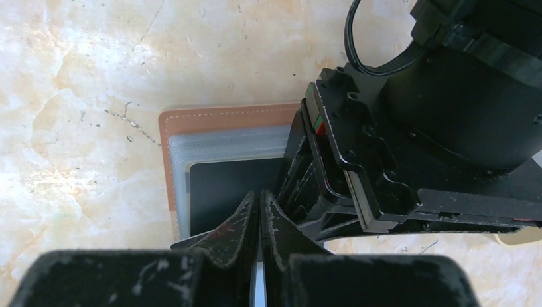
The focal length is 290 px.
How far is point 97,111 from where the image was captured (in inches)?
5.64

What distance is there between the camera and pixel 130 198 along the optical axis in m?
0.158

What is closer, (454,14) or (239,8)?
(454,14)

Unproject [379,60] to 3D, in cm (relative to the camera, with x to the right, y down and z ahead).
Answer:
(7.4, -6.3, 19.5)

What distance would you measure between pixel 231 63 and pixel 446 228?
13.0 cm

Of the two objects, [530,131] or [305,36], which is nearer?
[530,131]

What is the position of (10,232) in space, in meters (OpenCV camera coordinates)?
(-0.132, 0.040, 0.141)

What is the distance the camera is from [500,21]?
0.076 m

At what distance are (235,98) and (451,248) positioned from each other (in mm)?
247

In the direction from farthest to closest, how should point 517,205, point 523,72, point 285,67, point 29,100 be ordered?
point 285,67 > point 29,100 > point 517,205 > point 523,72

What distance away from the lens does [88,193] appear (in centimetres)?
15.0

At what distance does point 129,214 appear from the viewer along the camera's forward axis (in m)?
0.160

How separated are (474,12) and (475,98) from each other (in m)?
0.024

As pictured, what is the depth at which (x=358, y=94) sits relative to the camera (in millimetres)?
115

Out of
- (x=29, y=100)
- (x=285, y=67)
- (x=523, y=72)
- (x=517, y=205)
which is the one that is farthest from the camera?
(x=285, y=67)

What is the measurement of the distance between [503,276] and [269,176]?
1.062ft

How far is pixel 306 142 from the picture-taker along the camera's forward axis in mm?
134

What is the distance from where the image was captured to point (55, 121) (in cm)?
13.8

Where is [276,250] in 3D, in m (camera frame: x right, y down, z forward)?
(0.002, 0.025, 0.073)

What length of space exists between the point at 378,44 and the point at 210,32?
0.111 meters

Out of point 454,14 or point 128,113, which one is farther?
point 128,113

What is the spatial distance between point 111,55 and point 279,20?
9.2 cm

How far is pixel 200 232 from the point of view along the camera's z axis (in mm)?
158
